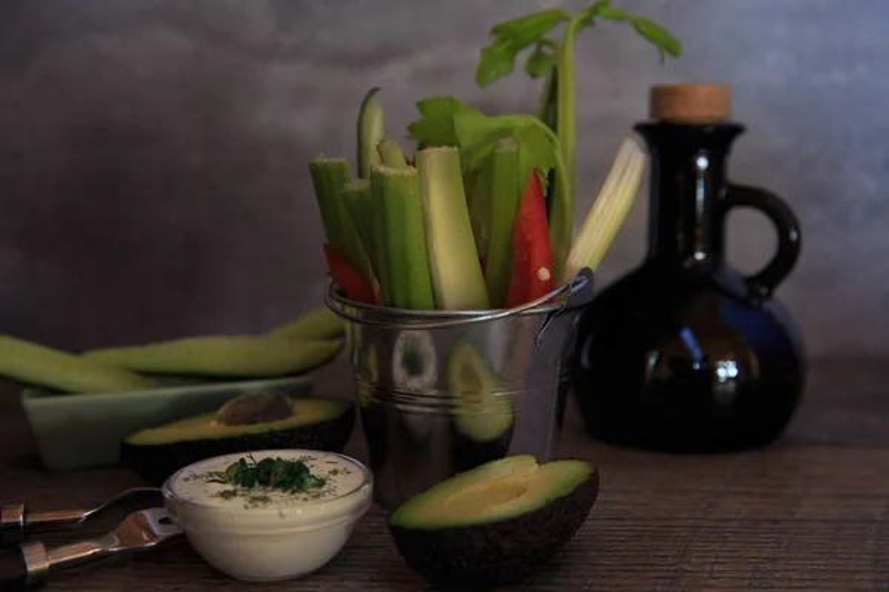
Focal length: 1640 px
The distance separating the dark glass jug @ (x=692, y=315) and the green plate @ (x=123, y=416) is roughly 30 centimeters.
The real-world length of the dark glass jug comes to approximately 17 centimeters.
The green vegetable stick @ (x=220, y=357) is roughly 2 centimeters across.
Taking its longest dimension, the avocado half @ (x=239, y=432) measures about 11 centimeters.
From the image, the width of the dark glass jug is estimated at 11 centimeters.
